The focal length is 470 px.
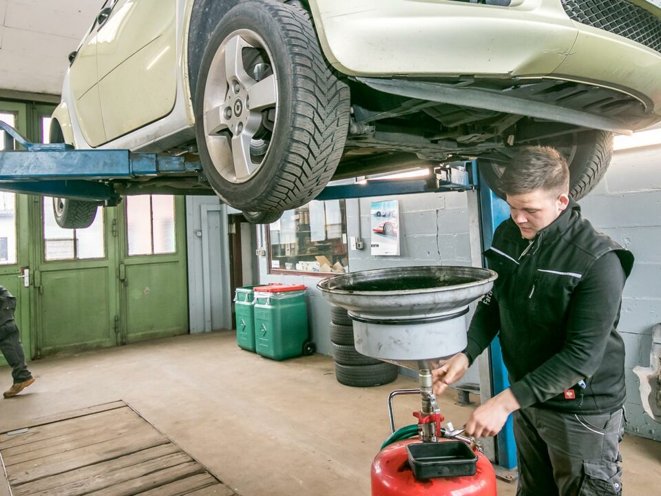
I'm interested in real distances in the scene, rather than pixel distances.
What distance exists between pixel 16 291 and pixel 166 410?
340 centimetres

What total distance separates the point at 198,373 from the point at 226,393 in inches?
33.7

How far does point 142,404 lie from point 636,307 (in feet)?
13.1

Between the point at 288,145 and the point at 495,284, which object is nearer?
the point at 288,145

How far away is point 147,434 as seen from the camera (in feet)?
11.6

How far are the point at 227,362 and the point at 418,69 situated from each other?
5.01 metres

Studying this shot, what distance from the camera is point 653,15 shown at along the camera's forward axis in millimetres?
1432

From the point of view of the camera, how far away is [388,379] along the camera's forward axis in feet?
14.8

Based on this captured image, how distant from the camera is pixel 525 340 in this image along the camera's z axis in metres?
1.66

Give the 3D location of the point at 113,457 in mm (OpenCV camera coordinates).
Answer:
(-1445, 1394, 3141)

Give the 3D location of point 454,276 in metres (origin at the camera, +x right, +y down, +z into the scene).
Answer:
(0.44, 0.10, 1.71)

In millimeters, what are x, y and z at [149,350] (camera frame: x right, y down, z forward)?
(-2483, 1408, 6467)

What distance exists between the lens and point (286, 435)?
3.44 m

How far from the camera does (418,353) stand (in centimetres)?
131

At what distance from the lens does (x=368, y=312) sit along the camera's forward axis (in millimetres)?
1326

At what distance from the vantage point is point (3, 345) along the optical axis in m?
4.63

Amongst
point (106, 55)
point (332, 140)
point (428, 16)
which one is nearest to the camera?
point (428, 16)

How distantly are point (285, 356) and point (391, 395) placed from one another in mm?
3980

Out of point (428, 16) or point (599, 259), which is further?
point (599, 259)

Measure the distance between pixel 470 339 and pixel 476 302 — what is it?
2.62 meters

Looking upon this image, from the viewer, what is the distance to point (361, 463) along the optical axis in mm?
2989

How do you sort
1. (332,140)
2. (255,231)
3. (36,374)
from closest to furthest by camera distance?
1. (332,140)
2. (36,374)
3. (255,231)

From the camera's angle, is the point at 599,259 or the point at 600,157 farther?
the point at 600,157
